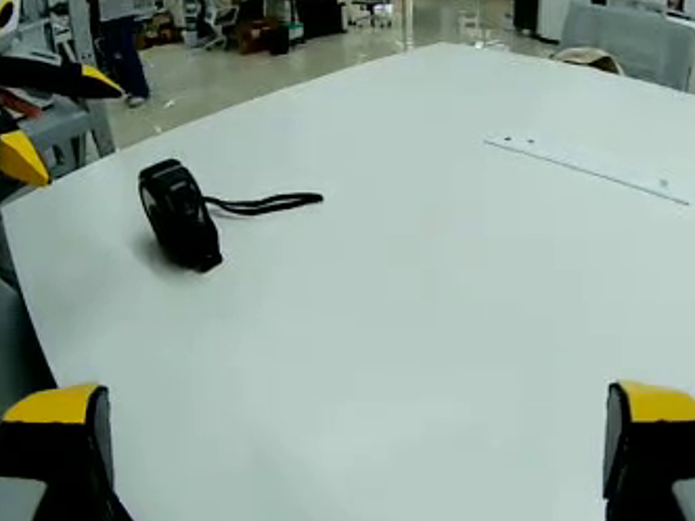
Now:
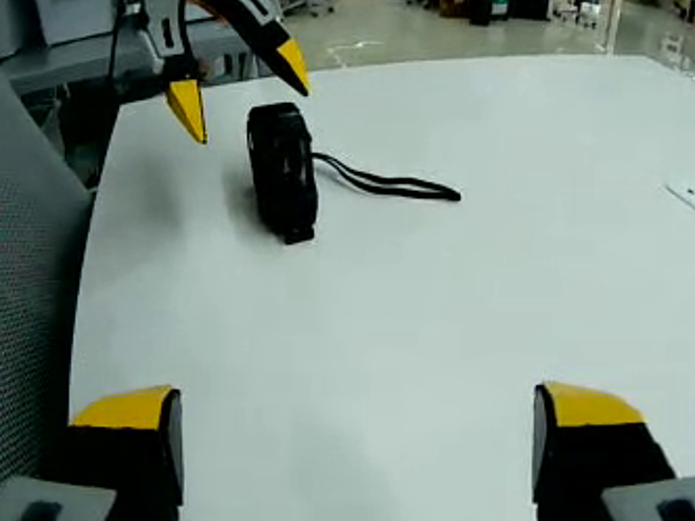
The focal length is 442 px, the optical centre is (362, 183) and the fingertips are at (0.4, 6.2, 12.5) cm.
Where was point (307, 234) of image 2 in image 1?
[218, 258]
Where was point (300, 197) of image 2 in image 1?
[203, 231]
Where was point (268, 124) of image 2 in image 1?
[159, 180]
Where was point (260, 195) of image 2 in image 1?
[164, 243]
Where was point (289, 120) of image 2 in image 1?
[177, 172]
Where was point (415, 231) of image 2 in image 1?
[298, 232]
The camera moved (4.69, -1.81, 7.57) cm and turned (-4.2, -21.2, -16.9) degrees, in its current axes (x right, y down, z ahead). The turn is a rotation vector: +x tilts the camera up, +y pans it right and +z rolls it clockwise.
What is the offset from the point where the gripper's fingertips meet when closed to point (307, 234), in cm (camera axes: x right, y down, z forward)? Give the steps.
In image 1: (218, 258)
Lens distortion: too large to triangulate
Depth ≈ 33.9 cm
Right of the camera = (x − centre x) × depth ÷ focal length = (307 − 362) × 33.9 ÷ 442 = -4.2 cm
Down from the camera = (y − centre y) × depth ÷ focal length = (234 − 183) × 33.9 ÷ 442 = 3.9 cm
From the fingertips = (right, down, depth) − fingertips = (-4.2, 3.9, 33.9) − (0.4, 6.2, 12.5) = (-4.6, -2.3, 21.4) cm
Would closing now pinch that exact spot? no
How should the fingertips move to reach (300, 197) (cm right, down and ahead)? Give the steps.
In image 1: (203, 231)
Lens distortion: too large to triangulate
Depth ≈ 33.6 cm
Right of the camera = (x − centre x) × depth ÷ focal length = (300 − 362) × 33.6 ÷ 442 = -4.7 cm
Down from the camera = (y − centre y) × depth ÷ focal length = (197 − 183) × 33.6 ÷ 442 = 1.1 cm
From the fingertips = (right, down, depth) − fingertips = (-4.7, 1.1, 33.6) − (0.4, 6.2, 12.5) = (-5.1, -5.1, 21.1) cm
Would closing now pinch that exact spot? no
